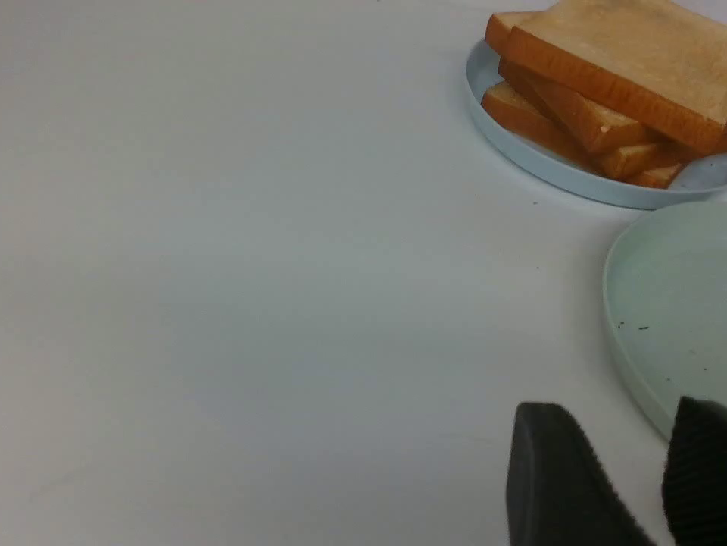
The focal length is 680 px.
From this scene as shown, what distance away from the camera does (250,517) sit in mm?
220

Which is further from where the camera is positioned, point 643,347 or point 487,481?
point 643,347

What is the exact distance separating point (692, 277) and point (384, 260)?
150 millimetres

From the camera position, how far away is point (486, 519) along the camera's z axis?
0.761ft

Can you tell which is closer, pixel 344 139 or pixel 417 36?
pixel 344 139

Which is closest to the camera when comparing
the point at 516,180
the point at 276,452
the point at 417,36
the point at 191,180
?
the point at 276,452

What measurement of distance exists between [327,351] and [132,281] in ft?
0.285

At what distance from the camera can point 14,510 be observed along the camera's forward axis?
8.29 inches

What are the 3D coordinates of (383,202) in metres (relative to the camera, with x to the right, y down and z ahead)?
(0.010, -0.035, 0.346)

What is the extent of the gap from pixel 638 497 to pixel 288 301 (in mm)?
153

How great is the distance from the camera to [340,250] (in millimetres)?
316

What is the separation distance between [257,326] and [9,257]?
0.107 meters

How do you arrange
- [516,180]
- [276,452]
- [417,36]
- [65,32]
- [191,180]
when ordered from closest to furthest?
[276,452], [191,180], [516,180], [65,32], [417,36]

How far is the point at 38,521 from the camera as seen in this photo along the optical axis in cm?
20.9

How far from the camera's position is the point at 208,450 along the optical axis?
23.4 cm

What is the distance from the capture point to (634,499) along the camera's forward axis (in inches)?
9.68

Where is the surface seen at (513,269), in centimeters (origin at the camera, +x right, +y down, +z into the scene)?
(7.1, -0.2, 32.4)

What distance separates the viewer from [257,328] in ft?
0.904

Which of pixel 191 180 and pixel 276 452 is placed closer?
pixel 276 452

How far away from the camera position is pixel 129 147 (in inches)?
13.63

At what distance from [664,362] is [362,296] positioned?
0.130 metres

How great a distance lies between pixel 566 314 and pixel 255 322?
0.455 feet

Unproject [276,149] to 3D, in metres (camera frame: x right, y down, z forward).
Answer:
(-0.047, -0.066, 0.365)
